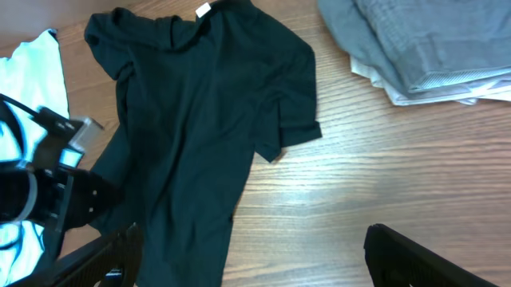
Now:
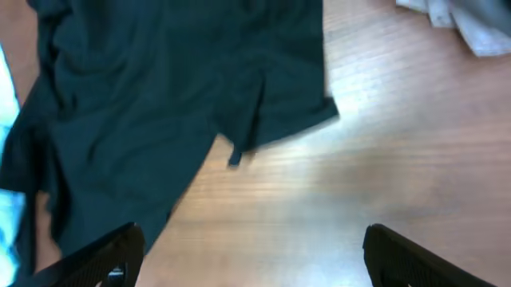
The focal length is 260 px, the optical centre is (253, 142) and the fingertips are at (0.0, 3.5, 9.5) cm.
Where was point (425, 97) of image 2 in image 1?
[368, 127]
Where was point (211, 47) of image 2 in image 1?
[244, 87]
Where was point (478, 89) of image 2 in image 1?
[397, 124]
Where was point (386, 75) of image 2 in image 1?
[346, 112]
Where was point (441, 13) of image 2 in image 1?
[376, 79]
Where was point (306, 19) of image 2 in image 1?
[306, 70]
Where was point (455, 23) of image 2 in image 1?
[383, 85]
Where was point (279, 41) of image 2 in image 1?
[288, 83]
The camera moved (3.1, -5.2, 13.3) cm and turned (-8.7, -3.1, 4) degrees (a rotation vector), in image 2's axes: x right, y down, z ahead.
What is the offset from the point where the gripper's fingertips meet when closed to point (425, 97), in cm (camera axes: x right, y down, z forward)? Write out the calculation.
Same point in image 1: (368, 127)
Lens distortion: small
Without the rotation = (368, 127) rotated by (8.7, 3.1, -4) degrees = (385, 77)
Shift in x = 385 - 425 = -40 px
Pixels from centre = 385 - 253 = 132 px
Depth = (focal length × move right - pixels from centre × move ahead) / shift = (260 × 3.1 - 132 × 13.3) / (-40) = (806 - 1755.6) / (-40) = -949.6 / (-40) = 23.7 cm
Right of the camera ≈ 15.9 cm
Down from the camera ≈ -4.2 cm
Offset = (right, down, depth) - fingertips = (15.9, -4.2, 23.7) - (0.0, 3.5, 9.5) = (15.9, -7.7, 14.2) cm
Would the fingertips close on that exact spot? no
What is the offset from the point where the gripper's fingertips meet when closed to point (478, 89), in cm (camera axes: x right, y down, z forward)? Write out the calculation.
Same point in image 1: (397, 124)
Lens distortion: small
Without the rotation = (397, 124) rotated by (8.7, 3.1, -4) degrees = (417, 71)
Shift in x = 417 - 478 = -61 px
Pixels from centre = 417 - 253 = 164 px
Depth = (focal length × move right - pixels from centre × move ahead) / shift = (260 × 3.1 - 164 × 13.3) / (-61) = (806 - 2181.2) / (-61) = -1375.2 / (-61) = 22.5 cm
Right of the camera ≈ 19.8 cm
Down from the camera ≈ -4.6 cm
Offset = (right, down, depth) - fingertips = (19.8, -4.6, 22.5) - (0.0, 3.5, 9.5) = (19.8, -8.1, 13.0) cm
Would the fingertips close on that exact spot? no
